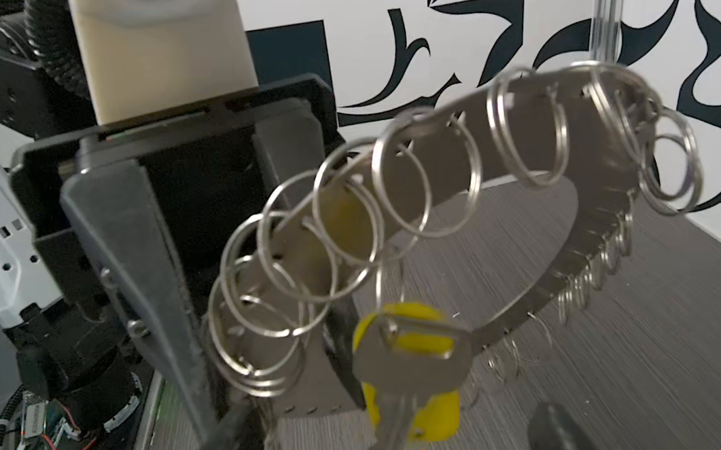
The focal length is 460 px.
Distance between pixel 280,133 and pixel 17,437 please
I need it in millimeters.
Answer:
Straight line: 527 millimeters.
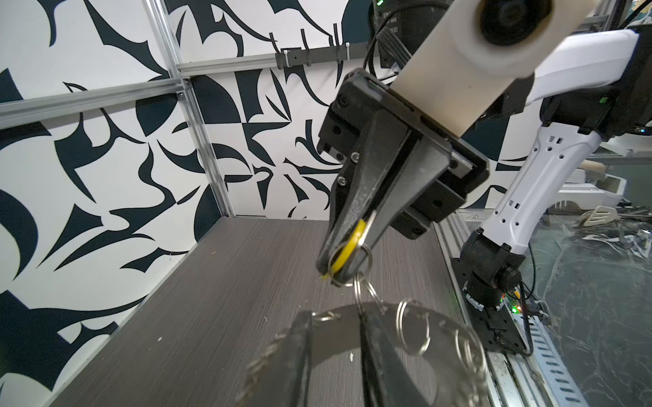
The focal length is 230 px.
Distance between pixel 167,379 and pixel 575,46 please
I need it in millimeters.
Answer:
Straight line: 733 millimeters.
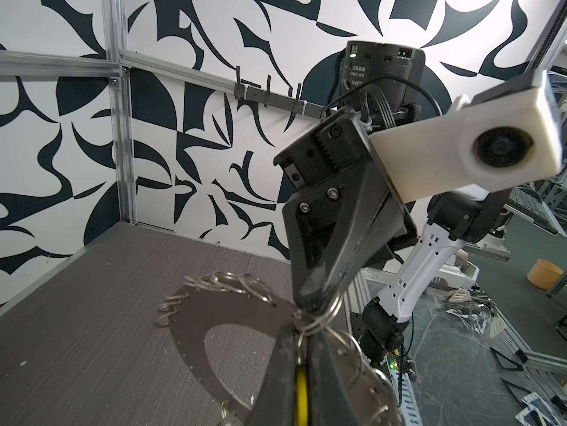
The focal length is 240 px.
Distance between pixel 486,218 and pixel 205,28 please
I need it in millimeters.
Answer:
Straight line: 720 millimeters.
